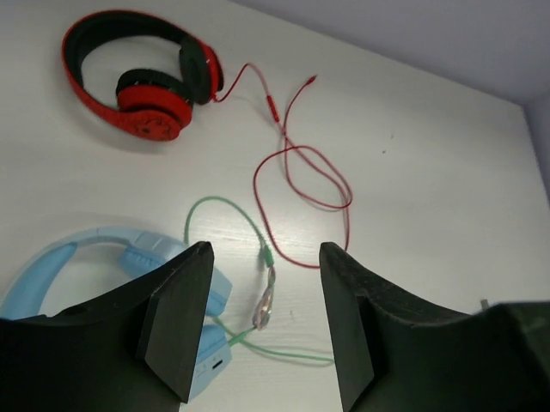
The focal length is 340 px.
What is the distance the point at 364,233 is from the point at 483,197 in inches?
12.73

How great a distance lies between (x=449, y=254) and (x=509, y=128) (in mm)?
427

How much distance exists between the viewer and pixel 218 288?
1.147ft

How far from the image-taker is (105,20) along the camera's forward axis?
1.391 ft

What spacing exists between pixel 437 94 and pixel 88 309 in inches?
31.72

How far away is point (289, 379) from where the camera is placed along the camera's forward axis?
0.420 metres

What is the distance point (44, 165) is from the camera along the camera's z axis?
38.0 cm

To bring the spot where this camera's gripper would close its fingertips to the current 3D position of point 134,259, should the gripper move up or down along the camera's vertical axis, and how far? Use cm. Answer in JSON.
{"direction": "down", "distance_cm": 3.0}

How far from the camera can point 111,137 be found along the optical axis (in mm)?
419

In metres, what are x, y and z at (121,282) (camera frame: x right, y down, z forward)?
(-0.176, 0.081, 0.377)

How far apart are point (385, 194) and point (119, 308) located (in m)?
0.548

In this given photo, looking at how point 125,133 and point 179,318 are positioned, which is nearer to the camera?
point 179,318

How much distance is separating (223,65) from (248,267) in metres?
0.313

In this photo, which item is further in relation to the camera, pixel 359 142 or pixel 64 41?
pixel 359 142

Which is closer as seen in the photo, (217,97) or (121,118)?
(121,118)

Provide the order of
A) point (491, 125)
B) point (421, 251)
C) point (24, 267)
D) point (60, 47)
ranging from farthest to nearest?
point (491, 125) → point (421, 251) → point (60, 47) → point (24, 267)

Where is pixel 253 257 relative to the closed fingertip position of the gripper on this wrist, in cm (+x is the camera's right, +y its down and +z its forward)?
(-2.7, 4.5, 29.9)

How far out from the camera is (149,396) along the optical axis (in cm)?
8.2

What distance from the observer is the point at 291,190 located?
1.651ft

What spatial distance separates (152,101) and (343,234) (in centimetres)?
32.2

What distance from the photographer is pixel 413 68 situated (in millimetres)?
717

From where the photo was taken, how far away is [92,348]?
0.185ft

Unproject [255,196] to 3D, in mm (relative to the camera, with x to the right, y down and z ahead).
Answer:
(-31, -20, 476)

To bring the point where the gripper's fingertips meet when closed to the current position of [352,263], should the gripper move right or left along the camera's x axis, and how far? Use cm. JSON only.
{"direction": "right", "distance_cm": 3.1}

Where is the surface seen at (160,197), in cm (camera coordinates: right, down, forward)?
(-14.7, -1.6, 42.2)

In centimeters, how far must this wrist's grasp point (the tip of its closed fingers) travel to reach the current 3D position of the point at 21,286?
26.6

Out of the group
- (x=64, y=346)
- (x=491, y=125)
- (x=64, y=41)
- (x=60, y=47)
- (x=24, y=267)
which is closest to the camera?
(x=64, y=346)
